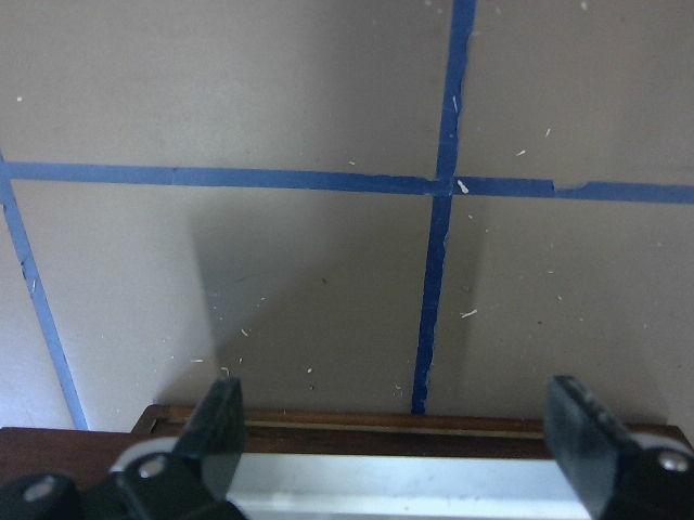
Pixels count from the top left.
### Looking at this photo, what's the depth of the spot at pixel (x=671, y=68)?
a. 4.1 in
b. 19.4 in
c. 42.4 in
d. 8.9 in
d

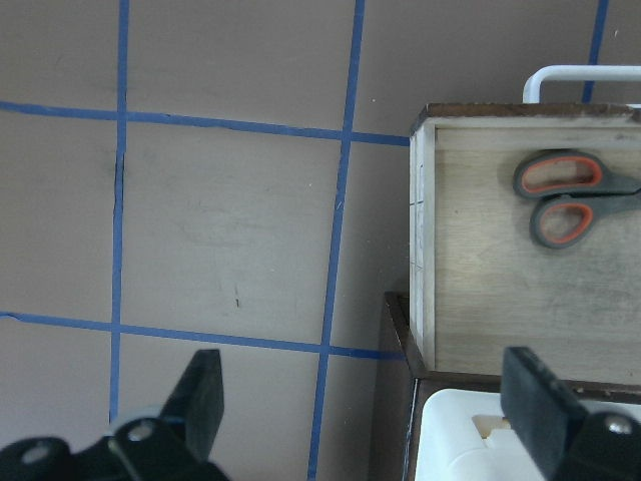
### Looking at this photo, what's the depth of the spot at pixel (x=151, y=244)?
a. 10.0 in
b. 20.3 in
b

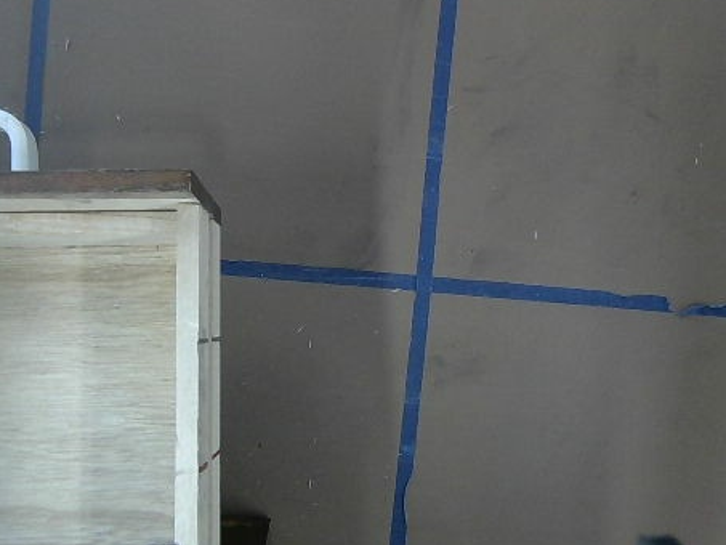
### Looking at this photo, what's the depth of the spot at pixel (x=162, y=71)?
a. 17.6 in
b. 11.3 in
a

